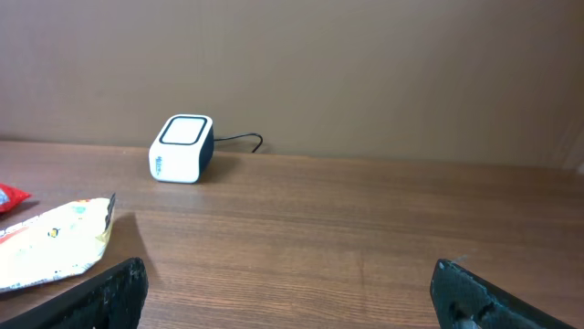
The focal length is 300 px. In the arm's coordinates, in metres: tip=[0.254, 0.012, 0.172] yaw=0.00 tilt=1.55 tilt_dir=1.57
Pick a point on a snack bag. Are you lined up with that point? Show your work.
Snack bag: pixel (53, 245)
Where the gripper would land if it went straight down: below the picture
Gap right in the picture: about -0.246 m
Gap up in the picture: about 0.170 m
Picture right, in the arm's axes = (cos(yaw), sin(yaw)) = (cos(0.00), sin(0.00)) = (1.000, 0.000)
Picture up, in the arm's axes = (-sin(yaw), cos(yaw)) = (0.000, 1.000)
Move = gap right * picture right + gap up * picture up = -0.246 * (1.000, 0.000) + 0.170 * (0.000, 1.000) = (-0.246, 0.170) m
Goal = tip + move = (0.254, 0.012) + (-0.246, 0.170) = (0.008, 0.182) m
Length of the move = sqrt((-0.246)^2 + 0.170^2) = 0.299 m
Lined up (within 0.02 m)? 0.299 >= 0.02, so no
